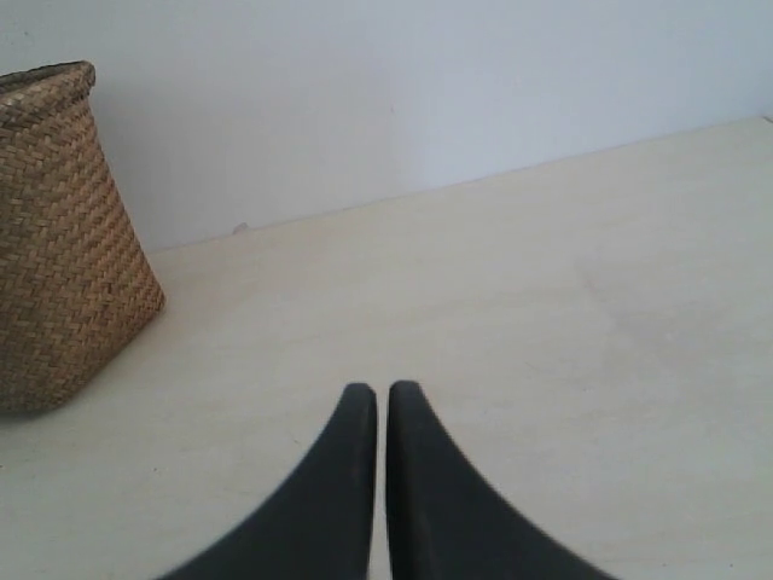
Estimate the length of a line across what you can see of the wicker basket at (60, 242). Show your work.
Real span: about 27.8 cm
Opposite edges: (82, 62), (82, 388)
Span in the image = 388 - 62 = 326 px
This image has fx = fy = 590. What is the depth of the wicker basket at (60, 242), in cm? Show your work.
Depth = focal length * real span / span in the image = 590 * 27.8 / 326 = 50.3 cm
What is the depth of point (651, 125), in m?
0.678
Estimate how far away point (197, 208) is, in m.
0.713
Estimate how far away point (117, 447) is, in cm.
43.5
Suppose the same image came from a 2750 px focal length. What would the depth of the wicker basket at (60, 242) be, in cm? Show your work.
Depth = focal length * real span / span in the image = 2750 * 27.8 / 326 = 234.5 cm
